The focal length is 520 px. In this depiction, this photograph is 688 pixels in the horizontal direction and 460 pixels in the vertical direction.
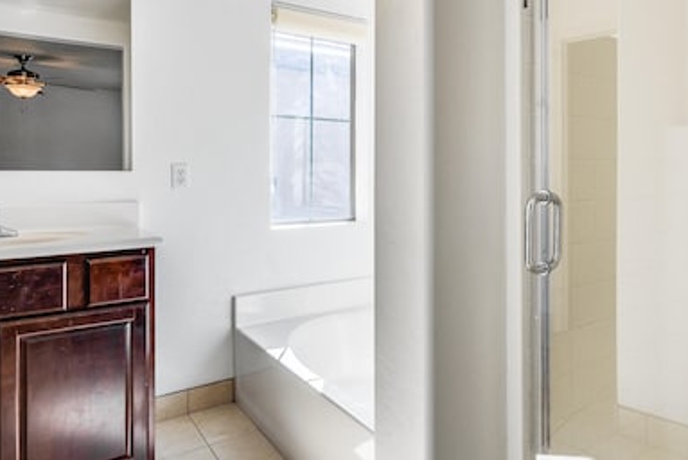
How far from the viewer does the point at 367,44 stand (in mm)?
3007

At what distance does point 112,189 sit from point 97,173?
87 mm

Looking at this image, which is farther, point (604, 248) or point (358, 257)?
point (358, 257)

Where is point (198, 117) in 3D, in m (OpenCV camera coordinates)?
(-0.67, -0.54, 2.57)

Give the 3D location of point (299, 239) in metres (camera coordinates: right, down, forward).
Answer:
(-0.22, 0.04, 2.90)

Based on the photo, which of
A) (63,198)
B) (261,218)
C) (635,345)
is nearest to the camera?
(635,345)

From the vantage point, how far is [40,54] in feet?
7.51

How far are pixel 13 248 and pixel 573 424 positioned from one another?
5.51 feet

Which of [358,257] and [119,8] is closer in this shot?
[119,8]

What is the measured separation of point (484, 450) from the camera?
1.20 metres

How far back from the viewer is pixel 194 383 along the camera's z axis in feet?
8.73

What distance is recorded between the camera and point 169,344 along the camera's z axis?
2.59 meters

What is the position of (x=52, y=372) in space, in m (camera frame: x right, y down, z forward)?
(-0.90, 0.44, 1.88)

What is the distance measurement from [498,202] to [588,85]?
0.32 meters

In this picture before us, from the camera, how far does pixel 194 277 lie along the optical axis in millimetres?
2620

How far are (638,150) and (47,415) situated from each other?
6.27 ft

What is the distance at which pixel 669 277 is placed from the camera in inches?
36.7

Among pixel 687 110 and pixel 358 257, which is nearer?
pixel 687 110

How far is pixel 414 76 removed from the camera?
1136 millimetres

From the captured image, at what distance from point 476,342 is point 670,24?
0.78m

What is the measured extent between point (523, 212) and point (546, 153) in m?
0.14

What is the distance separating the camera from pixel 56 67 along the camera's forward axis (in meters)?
2.32

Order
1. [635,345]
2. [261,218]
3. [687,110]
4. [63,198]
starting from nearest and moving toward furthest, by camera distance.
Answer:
[687,110]
[635,345]
[63,198]
[261,218]
